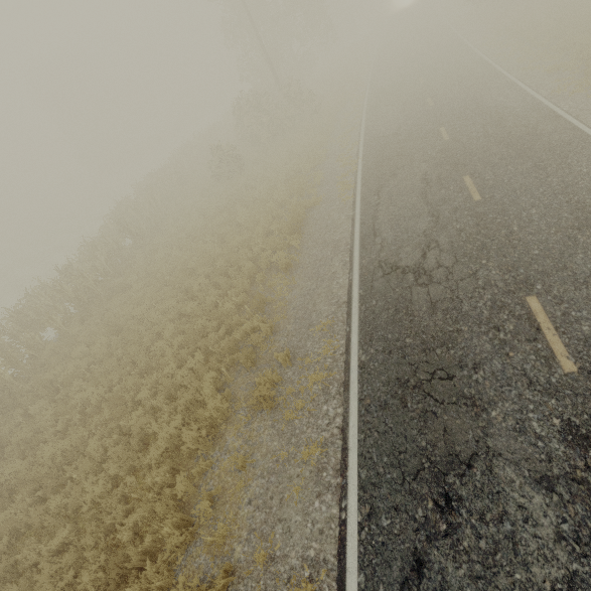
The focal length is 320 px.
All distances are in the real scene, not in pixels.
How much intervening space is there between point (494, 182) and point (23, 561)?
14955 millimetres

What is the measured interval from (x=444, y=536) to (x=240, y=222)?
13551 millimetres

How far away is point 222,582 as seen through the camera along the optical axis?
16.4ft

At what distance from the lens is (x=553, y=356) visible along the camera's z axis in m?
5.27

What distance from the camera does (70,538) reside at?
674 cm

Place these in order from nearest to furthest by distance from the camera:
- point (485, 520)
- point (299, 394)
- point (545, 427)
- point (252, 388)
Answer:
point (485, 520) → point (545, 427) → point (299, 394) → point (252, 388)

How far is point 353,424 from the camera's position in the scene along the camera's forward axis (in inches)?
236

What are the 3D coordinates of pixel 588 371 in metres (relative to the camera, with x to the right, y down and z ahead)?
(4.63, 1.20, 4.91)

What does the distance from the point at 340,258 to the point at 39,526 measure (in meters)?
10.1

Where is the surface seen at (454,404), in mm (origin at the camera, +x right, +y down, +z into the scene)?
(2740, 1875, 5410)

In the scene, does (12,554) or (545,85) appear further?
(545,85)

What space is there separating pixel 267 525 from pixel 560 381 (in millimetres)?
5397

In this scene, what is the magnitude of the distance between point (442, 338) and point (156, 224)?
61.2 ft

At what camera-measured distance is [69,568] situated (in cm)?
641

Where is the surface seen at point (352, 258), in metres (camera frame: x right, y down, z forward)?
(1.77, -1.13, 9.86)

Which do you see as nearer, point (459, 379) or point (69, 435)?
point (459, 379)

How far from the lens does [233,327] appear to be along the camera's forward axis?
10.1 meters

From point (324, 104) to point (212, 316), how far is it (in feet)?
76.2

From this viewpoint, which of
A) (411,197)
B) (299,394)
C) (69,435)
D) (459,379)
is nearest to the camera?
(459,379)

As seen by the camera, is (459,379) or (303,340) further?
(303,340)

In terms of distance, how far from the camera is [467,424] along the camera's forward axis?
5.09 meters

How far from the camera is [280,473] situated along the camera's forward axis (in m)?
6.04

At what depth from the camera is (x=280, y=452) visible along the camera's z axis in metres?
6.35
